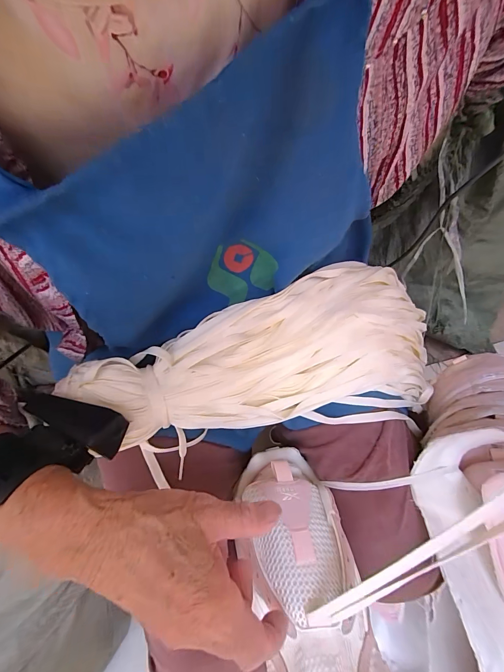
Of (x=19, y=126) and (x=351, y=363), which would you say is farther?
(x=351, y=363)

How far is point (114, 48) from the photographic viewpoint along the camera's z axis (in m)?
0.131

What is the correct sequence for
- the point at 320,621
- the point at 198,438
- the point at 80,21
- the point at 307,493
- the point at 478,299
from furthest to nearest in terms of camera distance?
the point at 478,299 → the point at 198,438 → the point at 307,493 → the point at 320,621 → the point at 80,21

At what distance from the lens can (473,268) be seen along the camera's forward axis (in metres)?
0.612

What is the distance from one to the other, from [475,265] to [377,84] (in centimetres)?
55.6

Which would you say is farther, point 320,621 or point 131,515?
point 320,621

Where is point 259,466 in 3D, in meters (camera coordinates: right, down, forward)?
(0.007, 0.135, 0.322)

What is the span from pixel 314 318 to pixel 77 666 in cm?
54.2

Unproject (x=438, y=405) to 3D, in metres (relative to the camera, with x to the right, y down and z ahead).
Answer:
(0.209, 0.077, 0.346)

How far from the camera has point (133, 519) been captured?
17.3 centimetres

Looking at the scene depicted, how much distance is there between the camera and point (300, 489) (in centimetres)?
27.1

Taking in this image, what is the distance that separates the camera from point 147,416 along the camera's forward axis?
0.253 metres

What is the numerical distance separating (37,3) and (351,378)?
29.7cm

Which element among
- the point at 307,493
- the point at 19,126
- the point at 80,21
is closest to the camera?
the point at 80,21

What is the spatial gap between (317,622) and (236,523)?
3.59 inches

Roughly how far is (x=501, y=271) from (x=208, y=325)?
648 millimetres

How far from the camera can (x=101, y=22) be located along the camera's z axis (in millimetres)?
124

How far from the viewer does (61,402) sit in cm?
23.3

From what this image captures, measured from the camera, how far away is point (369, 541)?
255 millimetres

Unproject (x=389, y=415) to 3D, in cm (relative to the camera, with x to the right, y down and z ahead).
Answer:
(13.5, 7.8, 30.4)

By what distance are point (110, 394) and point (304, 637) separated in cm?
22.1

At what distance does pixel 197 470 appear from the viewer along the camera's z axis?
0.294 m

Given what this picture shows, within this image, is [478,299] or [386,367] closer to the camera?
[386,367]
